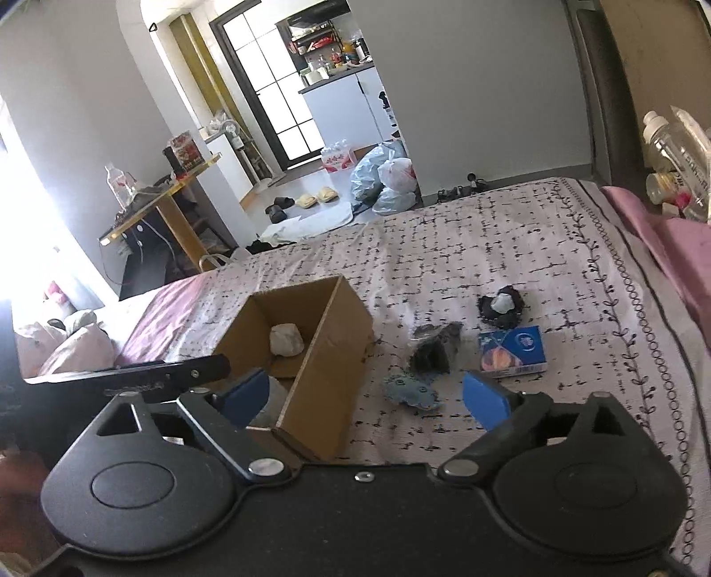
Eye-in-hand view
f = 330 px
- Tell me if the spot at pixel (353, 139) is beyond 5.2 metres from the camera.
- no
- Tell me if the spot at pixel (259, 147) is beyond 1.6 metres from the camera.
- yes
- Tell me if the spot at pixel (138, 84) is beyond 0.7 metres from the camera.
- yes
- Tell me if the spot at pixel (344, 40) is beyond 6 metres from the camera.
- no
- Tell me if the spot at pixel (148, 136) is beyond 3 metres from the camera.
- no
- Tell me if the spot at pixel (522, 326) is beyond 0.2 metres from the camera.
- yes
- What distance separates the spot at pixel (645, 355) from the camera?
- about 0.24 metres
